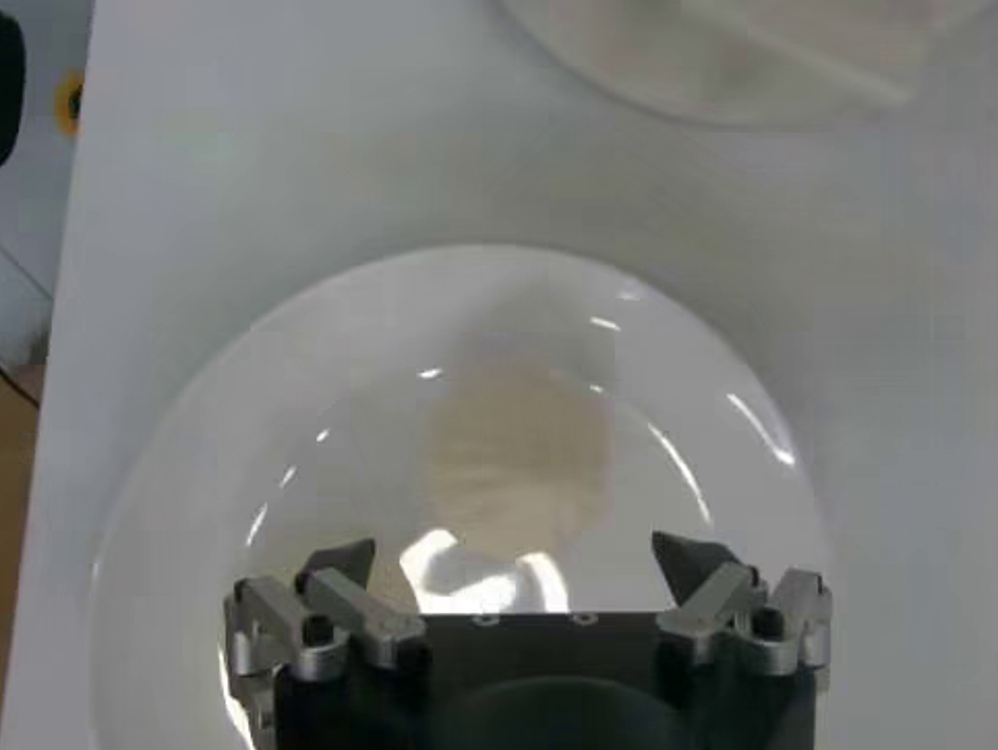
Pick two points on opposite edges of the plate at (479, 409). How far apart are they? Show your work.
Actual size ≈ 27.9 cm
Edge pixels: (93, 583), (746, 368)
Size in the image = √((746 − 93)² + (583 − 368)²) = 687 px
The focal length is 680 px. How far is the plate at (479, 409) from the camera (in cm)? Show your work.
Distance = focal length × actual size / size in the image = 680 × 27.9 / 687 = 27.6 cm
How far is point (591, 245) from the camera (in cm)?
31.7
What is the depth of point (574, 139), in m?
0.316
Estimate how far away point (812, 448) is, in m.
0.339
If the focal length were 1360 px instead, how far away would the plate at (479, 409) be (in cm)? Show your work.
Distance = focal length × actual size / size in the image = 1360 × 27.9 / 687 = 55.2 cm
